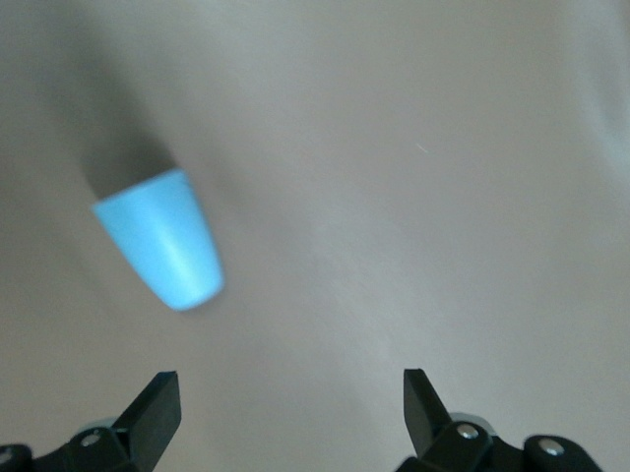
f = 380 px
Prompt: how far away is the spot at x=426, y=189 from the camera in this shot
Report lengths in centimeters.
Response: About 39.3 centimeters

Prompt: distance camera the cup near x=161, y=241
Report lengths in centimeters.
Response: About 30.1 centimeters

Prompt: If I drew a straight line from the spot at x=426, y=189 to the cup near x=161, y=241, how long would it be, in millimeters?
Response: About 258 millimeters

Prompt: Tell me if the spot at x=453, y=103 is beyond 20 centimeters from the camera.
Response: Yes

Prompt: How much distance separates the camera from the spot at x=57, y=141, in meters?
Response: About 0.331 meters

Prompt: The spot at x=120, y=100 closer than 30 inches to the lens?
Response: Yes

